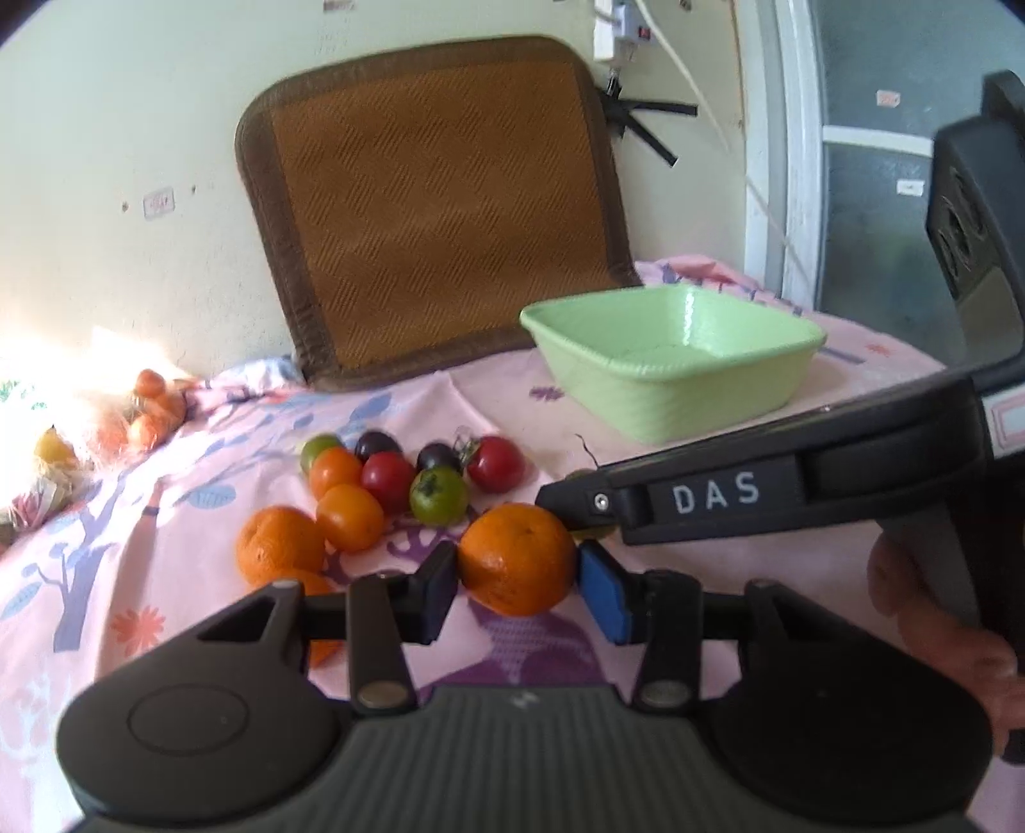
Measured from the camera, the farther of the orange mandarin and the brown woven mat is the brown woven mat.
The width across the orange mandarin works out to 36 mm.
